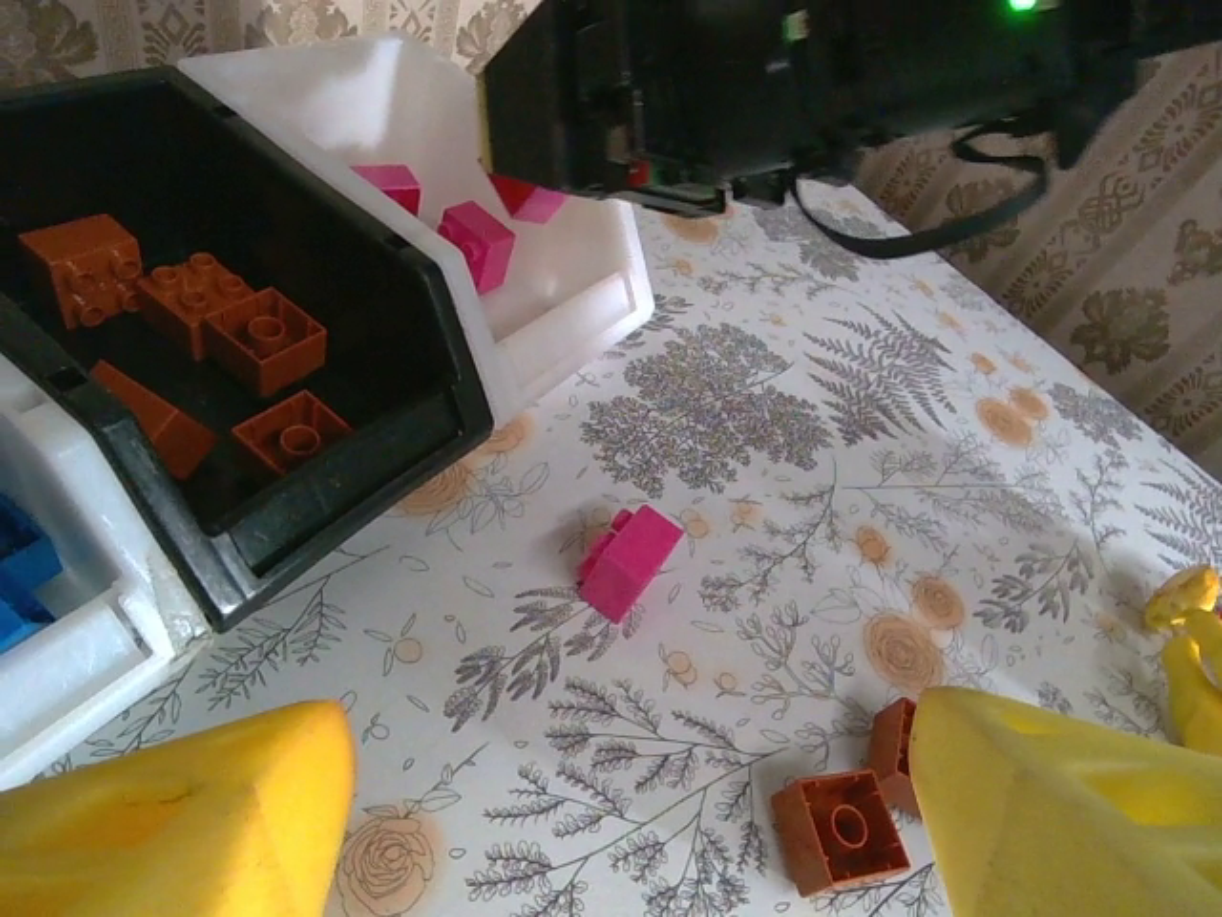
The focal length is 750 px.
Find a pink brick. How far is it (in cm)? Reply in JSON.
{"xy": [625, 558], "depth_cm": 26.5}
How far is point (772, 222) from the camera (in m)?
0.534
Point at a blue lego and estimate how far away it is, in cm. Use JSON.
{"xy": [27, 553], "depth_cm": 20.6}
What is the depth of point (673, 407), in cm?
37.3
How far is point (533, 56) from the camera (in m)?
0.235
